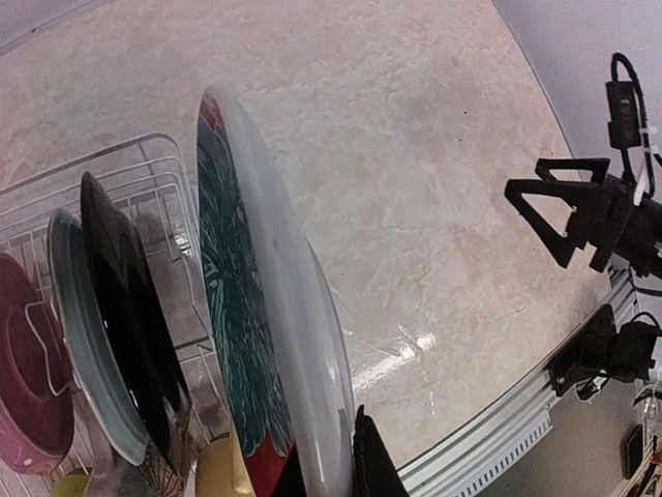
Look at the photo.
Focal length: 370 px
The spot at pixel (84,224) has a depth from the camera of 0.148 m.
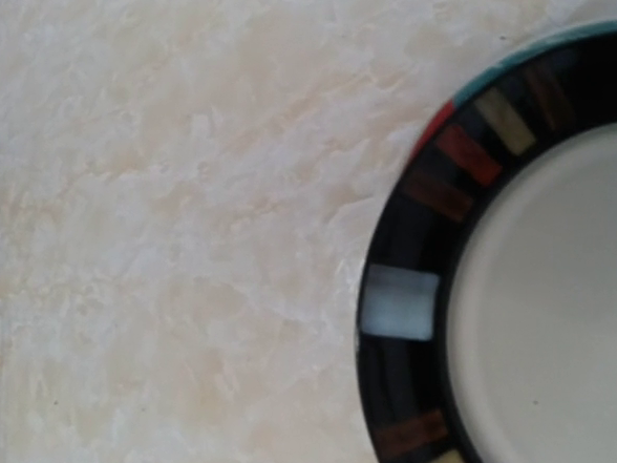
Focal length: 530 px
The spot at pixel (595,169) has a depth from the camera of 0.188 m.
